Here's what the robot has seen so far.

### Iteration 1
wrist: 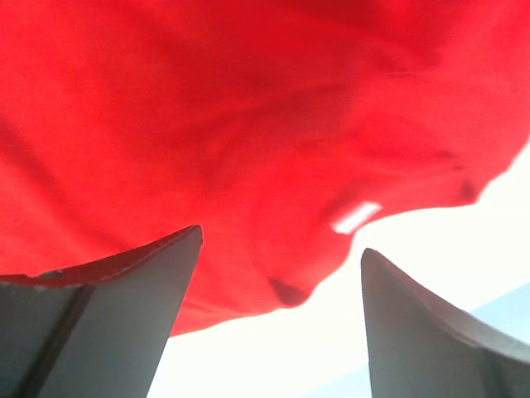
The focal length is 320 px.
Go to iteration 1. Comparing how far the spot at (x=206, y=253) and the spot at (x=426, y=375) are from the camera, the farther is the spot at (x=206, y=253).

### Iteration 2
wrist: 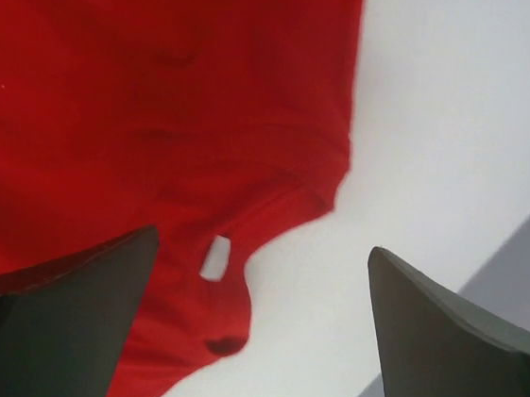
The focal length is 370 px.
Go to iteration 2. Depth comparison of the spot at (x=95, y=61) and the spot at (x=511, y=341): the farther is the spot at (x=95, y=61).

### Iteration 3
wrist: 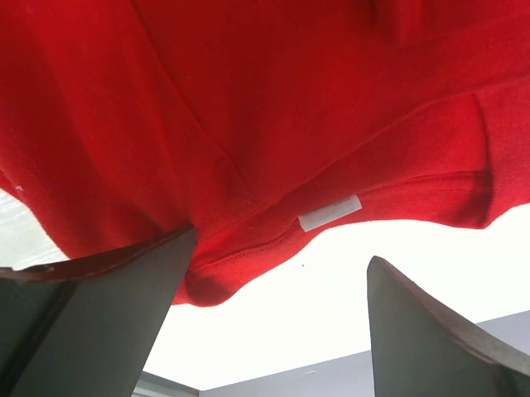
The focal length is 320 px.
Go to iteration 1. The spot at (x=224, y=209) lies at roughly 20.6 centimetres from the camera.

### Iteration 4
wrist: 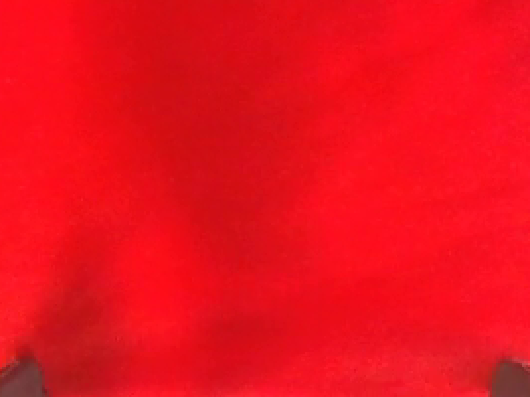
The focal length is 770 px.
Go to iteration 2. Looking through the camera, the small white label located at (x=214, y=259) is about 23.5 centimetres away.
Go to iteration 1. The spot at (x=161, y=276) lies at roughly 10.4 centimetres from the camera.
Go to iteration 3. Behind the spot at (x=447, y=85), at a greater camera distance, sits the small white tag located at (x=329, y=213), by 3.0 centimetres.
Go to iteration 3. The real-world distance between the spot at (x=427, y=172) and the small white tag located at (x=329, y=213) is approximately 4.9 centimetres.
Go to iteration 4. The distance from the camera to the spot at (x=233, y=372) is 13.5 centimetres.
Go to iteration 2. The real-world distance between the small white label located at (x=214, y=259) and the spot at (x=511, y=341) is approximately 18.3 centimetres.
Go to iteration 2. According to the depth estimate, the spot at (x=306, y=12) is 19.4 centimetres from the camera.
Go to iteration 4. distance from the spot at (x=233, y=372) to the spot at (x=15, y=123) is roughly 5.6 centimetres
